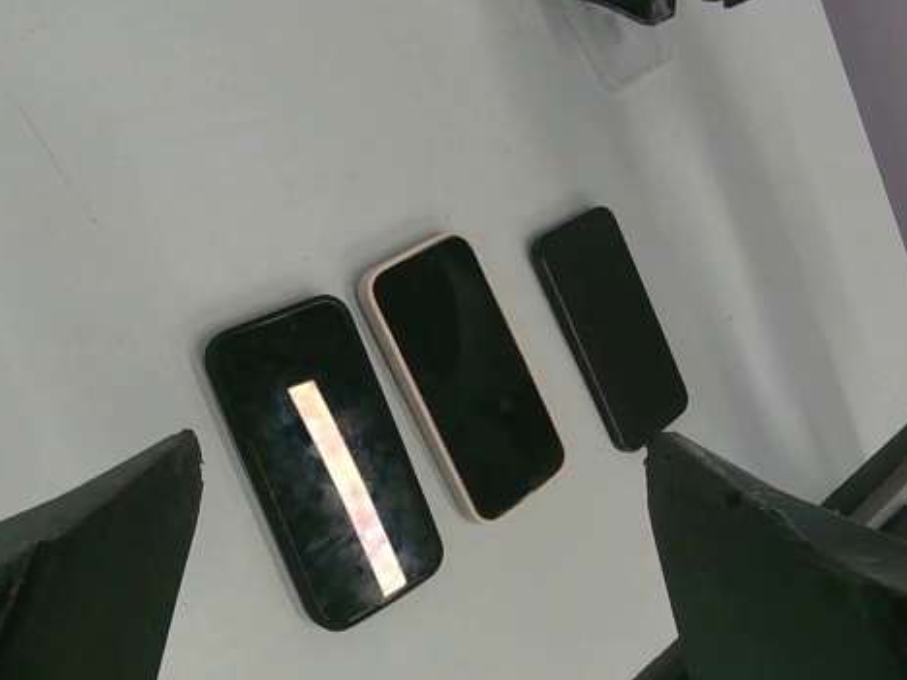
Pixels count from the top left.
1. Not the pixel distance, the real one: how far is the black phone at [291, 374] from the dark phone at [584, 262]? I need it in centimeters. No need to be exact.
around 20cm
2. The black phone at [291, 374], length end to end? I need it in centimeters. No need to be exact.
around 15cm
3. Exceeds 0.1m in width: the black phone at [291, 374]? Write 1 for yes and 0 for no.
0
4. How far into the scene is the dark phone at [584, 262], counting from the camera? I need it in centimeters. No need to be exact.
around 46cm
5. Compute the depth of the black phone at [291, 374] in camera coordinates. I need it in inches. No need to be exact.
around 14in
